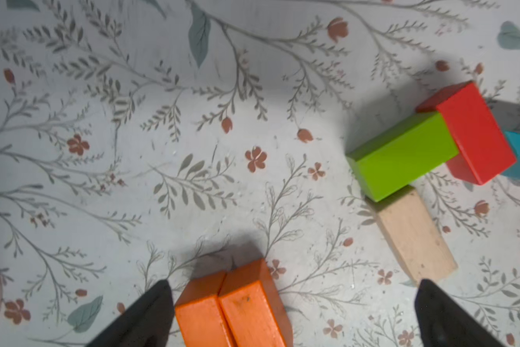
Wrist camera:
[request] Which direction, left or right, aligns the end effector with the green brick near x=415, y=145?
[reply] right
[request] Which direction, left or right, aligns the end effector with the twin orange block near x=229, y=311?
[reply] left
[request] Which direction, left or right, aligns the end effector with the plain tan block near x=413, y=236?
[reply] right
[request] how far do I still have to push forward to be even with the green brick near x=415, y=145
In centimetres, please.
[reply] 8.4 centimetres
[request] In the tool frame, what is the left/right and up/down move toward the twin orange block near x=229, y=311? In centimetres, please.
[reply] left 4.0 centimetres, down 7.6 centimetres
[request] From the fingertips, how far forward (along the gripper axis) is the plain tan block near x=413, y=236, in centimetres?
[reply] 6.3 centimetres
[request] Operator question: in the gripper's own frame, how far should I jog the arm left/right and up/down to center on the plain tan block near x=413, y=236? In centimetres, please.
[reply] right 7.8 centimetres, down 3.8 centimetres
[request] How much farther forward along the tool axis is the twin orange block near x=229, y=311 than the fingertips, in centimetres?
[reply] 4.2 centimetres
